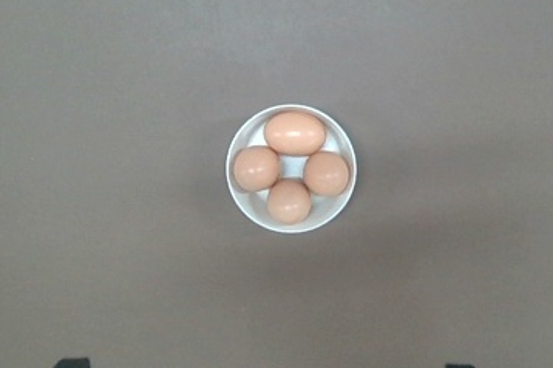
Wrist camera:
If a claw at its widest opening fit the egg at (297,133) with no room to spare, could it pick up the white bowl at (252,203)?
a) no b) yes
a
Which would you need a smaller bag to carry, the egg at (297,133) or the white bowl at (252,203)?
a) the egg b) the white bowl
a
